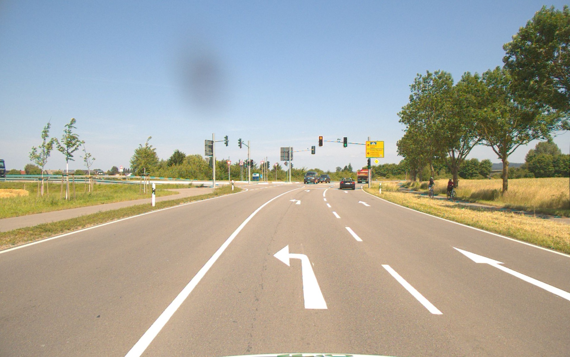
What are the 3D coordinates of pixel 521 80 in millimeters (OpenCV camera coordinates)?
(12492, -4863, 25800)

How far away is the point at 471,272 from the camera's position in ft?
25.8

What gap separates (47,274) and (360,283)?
15.5ft

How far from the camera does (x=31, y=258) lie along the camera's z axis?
8723 mm

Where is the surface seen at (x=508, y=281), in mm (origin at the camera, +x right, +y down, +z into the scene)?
(3289, 1517, 7205)

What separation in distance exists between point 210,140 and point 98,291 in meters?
51.3

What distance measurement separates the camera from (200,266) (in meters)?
7.97

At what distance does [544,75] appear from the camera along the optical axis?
22.0 metres

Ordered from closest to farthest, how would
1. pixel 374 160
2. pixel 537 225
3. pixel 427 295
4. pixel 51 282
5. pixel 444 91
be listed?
pixel 427 295
pixel 51 282
pixel 537 225
pixel 444 91
pixel 374 160

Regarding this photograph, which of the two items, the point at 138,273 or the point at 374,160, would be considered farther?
the point at 374,160

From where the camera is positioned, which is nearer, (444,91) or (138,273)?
(138,273)

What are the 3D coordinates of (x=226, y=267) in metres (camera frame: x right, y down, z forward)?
(-1.04, 1.44, 7.93)

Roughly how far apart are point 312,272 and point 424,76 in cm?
4632

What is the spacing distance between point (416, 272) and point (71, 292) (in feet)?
16.8

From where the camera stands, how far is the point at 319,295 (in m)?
6.14

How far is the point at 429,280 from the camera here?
705 cm

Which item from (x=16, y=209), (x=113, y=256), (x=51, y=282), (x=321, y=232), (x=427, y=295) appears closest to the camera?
(x=427, y=295)

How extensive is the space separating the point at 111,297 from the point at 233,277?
1851 millimetres

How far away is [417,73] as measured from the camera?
50.7 m

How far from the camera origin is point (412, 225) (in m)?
15.1

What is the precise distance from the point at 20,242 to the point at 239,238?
15.8 feet

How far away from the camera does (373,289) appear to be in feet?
21.6

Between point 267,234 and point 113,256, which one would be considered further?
point 267,234
